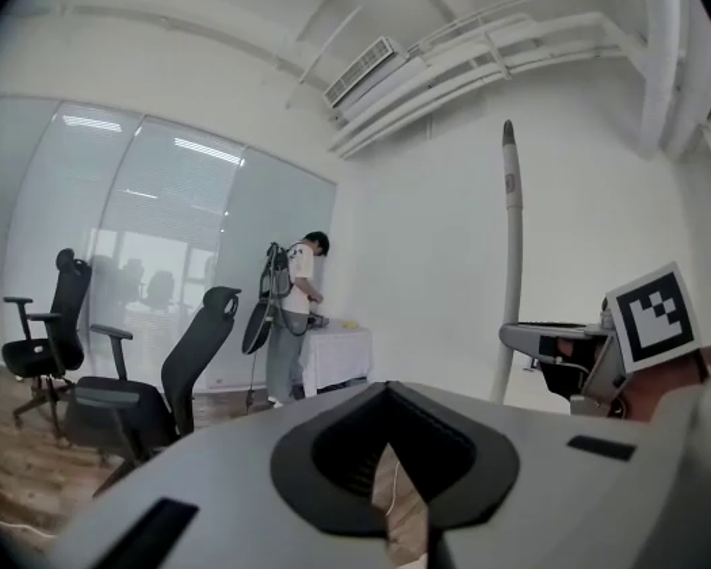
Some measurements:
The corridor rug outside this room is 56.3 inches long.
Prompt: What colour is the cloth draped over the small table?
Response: The cloth is white.

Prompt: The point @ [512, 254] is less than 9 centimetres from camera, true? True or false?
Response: false

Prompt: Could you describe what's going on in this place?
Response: A person wearing a backpack-like rig stands at a small covered table in the corner of an office-like room. Empty swivel chairs sit in front of a glass partition, and pipes run along the ceiling. Part of a gripper fills the foreground, with another device carrying a square black-and-white marker off to the right.

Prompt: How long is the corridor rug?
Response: 56.3 inches.

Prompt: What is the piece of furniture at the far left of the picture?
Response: A black office chair.

